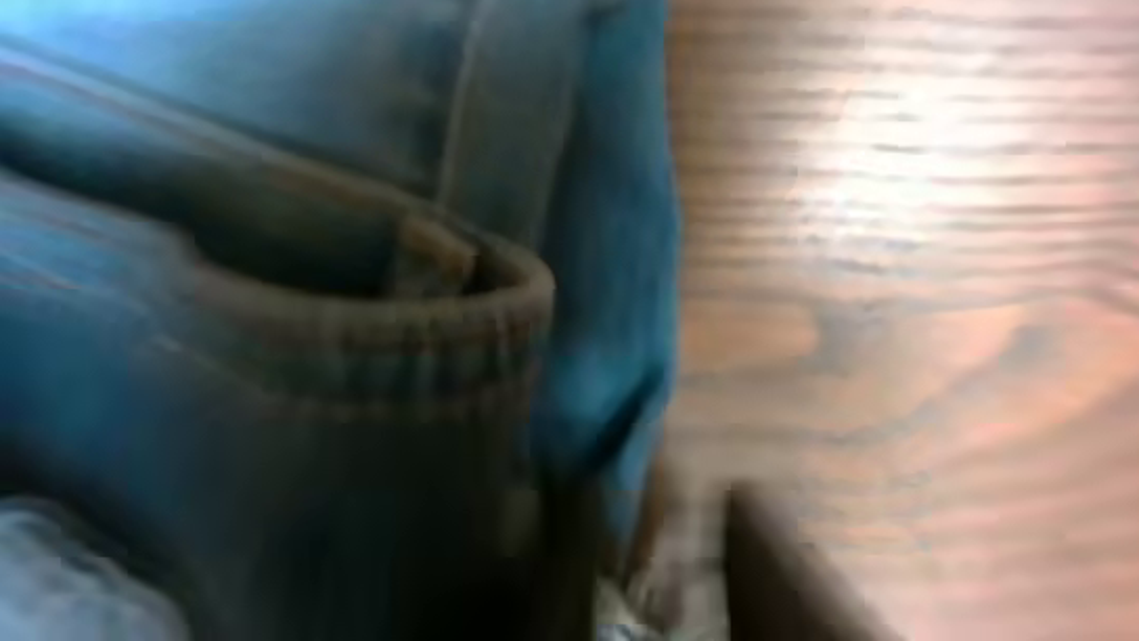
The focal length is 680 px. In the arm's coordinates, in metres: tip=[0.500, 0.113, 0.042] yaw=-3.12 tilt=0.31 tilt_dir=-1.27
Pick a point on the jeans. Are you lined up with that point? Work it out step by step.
Jeans: at (269, 285)
Spot straight below the gripper: (679, 397)
Gap right in the picture ≈ -0.084 m
Gap up in the picture ≈ 0.022 m
Picture right, in the arm's axes = (cos(yaw), sin(yaw)) = (cos(-3.12), sin(-3.12)) = (-1.000, -0.022)
Picture up, in the arm's axes = (-sin(yaw), cos(yaw)) = (0.022, -1.000)
Move = gap right * picture right + gap up * picture up = -0.084 * (-1.000, -0.022) + 0.022 * (0.022, -1.000) = (0.084, -0.020) m
Goal = tip + move = (0.500, 0.113) + (0.084, -0.020) = (0.584, 0.093) m
Length of the move = sqrt(0.084^2 + (-0.020)^2) = 0.086 m
Lined up (within 0.02 m)? 0.086 >= 0.02, so no
